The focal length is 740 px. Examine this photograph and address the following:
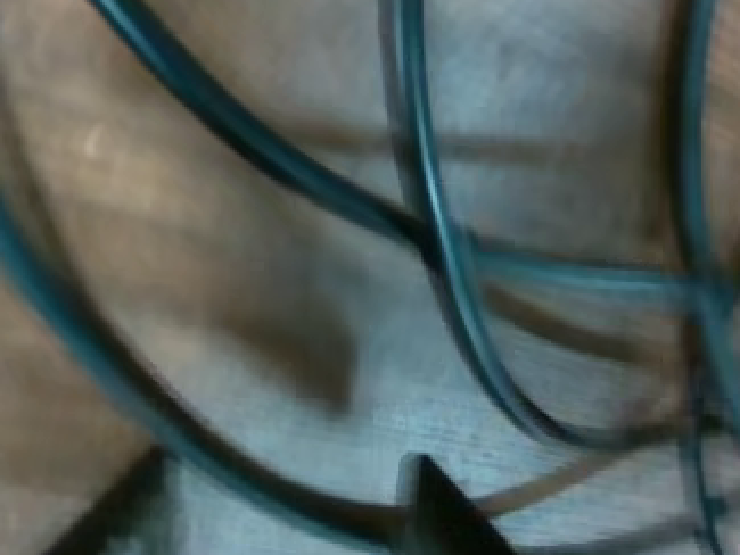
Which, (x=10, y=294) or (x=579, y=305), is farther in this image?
(x=579, y=305)

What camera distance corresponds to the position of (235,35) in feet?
0.236

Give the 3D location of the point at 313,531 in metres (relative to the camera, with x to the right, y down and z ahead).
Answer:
(-0.009, 0.038, 0.112)

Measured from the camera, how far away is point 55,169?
0.233ft

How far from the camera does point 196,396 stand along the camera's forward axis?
0.301 ft

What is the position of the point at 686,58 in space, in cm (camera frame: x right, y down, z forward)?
(3.9, -2.8, 9.5)

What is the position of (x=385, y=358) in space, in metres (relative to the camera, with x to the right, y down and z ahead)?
(0.002, 0.011, 0.101)

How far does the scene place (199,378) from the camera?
9.1 cm

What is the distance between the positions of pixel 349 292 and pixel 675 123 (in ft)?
0.159

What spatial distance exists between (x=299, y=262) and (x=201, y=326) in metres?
0.014

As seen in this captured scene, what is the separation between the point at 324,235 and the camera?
3.43 inches

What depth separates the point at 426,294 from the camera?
0.098 meters

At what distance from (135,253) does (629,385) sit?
0.082 metres

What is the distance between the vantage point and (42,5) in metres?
0.063

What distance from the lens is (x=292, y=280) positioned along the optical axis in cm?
8.9

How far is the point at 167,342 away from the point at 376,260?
0.027 metres

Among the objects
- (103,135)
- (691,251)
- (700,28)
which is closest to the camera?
(103,135)

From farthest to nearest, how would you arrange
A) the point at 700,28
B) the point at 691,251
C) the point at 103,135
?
1. the point at 691,251
2. the point at 700,28
3. the point at 103,135

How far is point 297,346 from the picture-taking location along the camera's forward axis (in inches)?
3.70

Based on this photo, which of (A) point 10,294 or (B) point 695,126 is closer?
(A) point 10,294

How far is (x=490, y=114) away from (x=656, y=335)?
5.2 centimetres

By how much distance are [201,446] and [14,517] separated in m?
0.025
